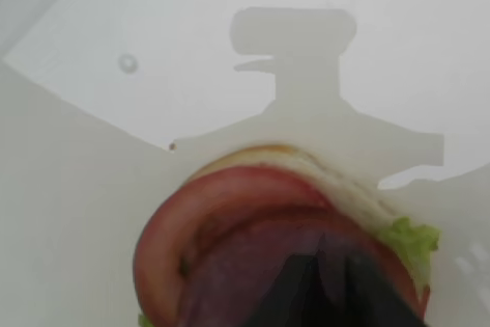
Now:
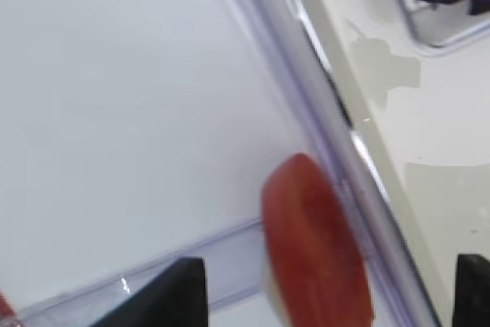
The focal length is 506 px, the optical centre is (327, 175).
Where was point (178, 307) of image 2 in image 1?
on the gripper
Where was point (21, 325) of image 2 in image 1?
out of view
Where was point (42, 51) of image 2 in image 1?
out of view
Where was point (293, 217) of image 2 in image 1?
out of view
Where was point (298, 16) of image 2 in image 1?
out of view
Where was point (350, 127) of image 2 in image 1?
out of view
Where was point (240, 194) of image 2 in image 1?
out of view
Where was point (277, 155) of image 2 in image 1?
out of view
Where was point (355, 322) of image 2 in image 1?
out of view
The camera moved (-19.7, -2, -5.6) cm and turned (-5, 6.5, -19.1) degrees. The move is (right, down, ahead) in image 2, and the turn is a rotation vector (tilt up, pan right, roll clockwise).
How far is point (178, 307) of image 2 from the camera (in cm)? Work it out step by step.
Same point in image 1: it moves with the camera, so can't triangulate
Depth by eye ~ 9.8 cm
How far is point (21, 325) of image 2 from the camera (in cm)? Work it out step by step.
Same point in image 1: out of view, so can't triangulate
Depth by eye ~ 23.9 cm
